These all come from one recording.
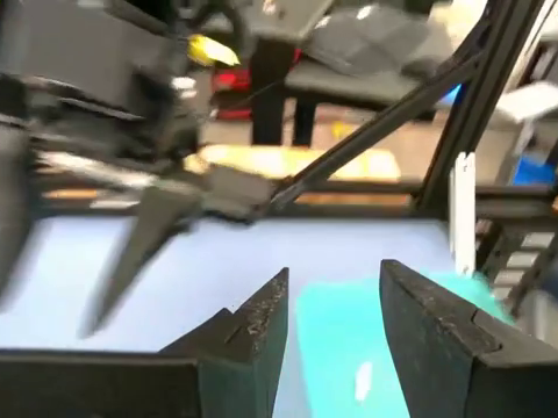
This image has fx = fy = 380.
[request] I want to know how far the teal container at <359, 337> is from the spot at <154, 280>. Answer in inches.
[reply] 8.9 inches
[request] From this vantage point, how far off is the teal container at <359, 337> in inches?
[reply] That's 13.2 inches.
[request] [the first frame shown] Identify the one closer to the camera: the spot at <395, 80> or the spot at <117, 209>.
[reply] The spot at <117, 209> is the nearer one.
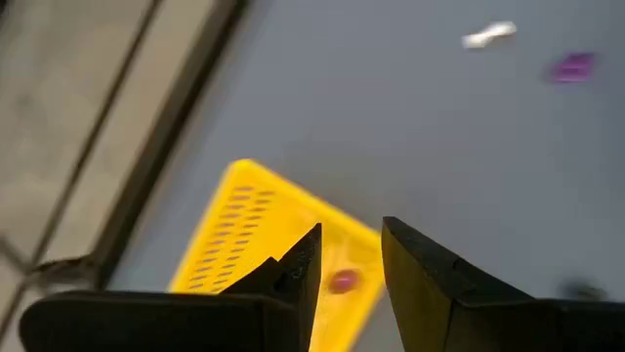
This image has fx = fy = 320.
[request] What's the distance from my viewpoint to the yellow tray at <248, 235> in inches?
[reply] Around 9.4 inches.
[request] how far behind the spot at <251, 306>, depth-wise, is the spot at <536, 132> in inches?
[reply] By about 6.5 inches.
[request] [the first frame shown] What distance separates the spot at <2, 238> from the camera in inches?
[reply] Depth: 7.1 inches.
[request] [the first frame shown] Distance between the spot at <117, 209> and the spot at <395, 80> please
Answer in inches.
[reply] Straight line: 22.3 inches.
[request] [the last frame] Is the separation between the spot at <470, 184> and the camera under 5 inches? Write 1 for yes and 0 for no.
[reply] 0
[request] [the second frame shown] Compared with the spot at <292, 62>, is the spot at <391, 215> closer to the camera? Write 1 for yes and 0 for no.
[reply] 1
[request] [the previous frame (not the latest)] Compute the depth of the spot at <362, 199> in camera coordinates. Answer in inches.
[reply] It's about 20.9 inches away.
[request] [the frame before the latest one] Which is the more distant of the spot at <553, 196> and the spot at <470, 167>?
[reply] The spot at <553, 196> is more distant.
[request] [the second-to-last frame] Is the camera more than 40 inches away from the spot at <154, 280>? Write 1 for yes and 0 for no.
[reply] 0
